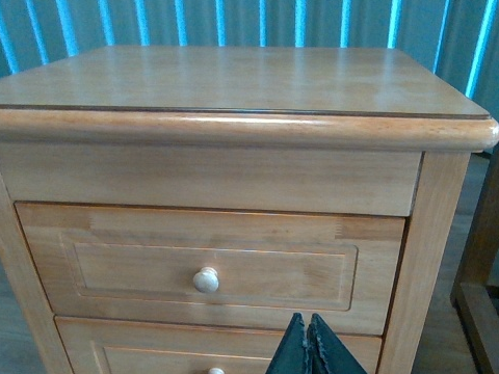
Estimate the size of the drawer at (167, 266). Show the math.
True span ≈ 37.0 cm
Edge pixels: (34, 260), (394, 277)
Apparent span = √((394 - 34)² + (277 - 260)²) = 360 px
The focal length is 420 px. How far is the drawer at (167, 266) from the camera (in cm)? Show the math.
Depth = focal length × true span / apparent span = 420 × 37.0 / 360 = 43.2 cm
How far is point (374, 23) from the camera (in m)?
1.42
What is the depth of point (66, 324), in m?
0.48
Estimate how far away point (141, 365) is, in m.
0.51
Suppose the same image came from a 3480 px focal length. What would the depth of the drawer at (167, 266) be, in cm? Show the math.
Depth = focal length × true span / apparent span = 3480 × 37.0 / 360 = 357.7 cm
